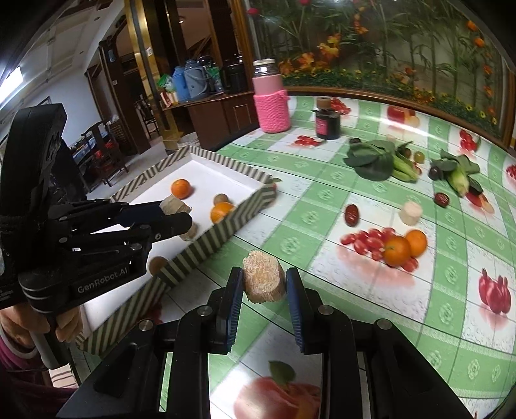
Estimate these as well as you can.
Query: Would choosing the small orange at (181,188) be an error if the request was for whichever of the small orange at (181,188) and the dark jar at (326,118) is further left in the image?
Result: No.
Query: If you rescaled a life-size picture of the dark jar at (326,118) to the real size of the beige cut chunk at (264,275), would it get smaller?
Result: Yes.
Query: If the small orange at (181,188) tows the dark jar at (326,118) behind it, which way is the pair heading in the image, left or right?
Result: Left.
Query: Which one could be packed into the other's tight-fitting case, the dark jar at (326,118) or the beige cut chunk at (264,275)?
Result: The beige cut chunk.
